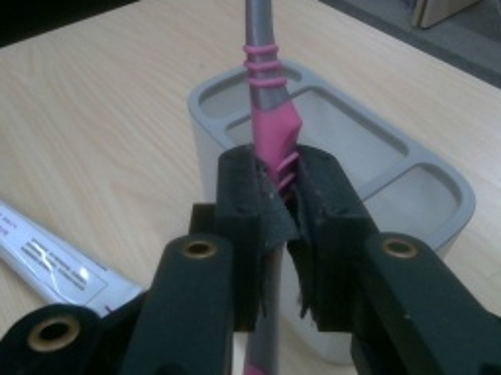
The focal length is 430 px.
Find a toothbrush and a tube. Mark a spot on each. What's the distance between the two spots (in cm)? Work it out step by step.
Toothbrush: at (266, 42), depth: about 10.6 cm
Tube: at (14, 234), depth: about 28.5 cm
Gap across the image: about 17.6 cm
Depth gap = 28.5 - 10.6 = 17.9 cm
Straight-line distance = sqrt(gap across the image^2 + depth gap^2) = sqrt(17.6^2 + 17.9^2) = 25.1 cm
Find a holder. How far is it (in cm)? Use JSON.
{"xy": [417, 185], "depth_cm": 21.1}
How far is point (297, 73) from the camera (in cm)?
25.6
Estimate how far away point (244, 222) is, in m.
0.07
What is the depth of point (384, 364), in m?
0.07
